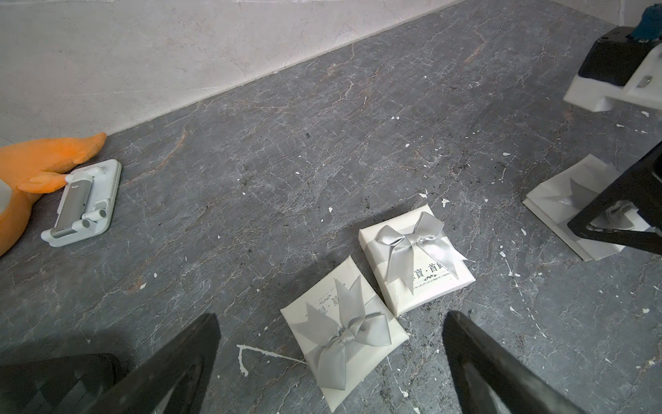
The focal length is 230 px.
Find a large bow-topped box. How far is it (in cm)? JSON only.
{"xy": [345, 328], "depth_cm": 17.7}
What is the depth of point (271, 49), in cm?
43.1
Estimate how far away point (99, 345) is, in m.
0.224
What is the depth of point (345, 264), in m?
0.206
